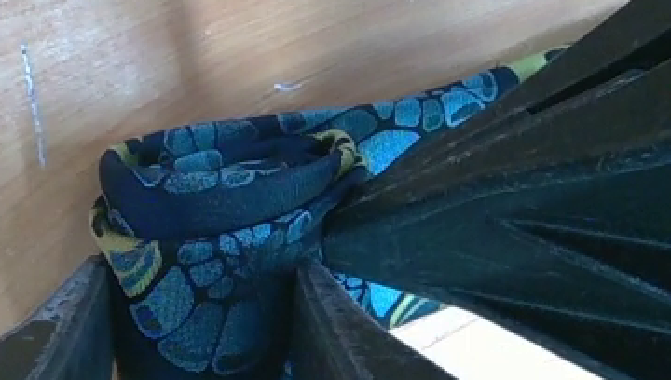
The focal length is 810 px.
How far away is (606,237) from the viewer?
0.133 meters

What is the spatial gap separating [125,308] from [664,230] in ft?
0.276

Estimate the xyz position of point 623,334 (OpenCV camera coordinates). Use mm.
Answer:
(48, 25, 147)

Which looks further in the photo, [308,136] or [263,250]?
[308,136]

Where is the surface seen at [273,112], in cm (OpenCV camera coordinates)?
(-1.4, -1.7, 17.2)

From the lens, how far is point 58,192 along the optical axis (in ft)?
0.482

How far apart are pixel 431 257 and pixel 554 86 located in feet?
0.119

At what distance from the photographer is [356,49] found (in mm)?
182

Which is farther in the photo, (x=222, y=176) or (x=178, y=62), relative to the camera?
(x=178, y=62)

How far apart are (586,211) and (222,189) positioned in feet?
0.184

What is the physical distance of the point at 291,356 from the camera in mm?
137

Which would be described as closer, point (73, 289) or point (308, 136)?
point (73, 289)

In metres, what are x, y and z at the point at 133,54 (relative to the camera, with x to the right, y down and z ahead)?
(-0.039, -0.026, 0.150)

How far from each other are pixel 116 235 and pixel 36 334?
32mm

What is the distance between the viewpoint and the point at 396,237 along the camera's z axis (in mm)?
143

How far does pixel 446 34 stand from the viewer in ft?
0.649

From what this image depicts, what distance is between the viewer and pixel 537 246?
137 millimetres

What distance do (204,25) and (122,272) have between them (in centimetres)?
5.6

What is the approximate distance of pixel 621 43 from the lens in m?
0.123

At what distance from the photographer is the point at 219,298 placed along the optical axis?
0.424ft

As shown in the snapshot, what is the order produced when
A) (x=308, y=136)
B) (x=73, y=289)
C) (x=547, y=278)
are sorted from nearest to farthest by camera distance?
(x=73, y=289), (x=547, y=278), (x=308, y=136)

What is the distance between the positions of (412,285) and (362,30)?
6.2 cm

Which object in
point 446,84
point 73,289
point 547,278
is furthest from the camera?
point 446,84
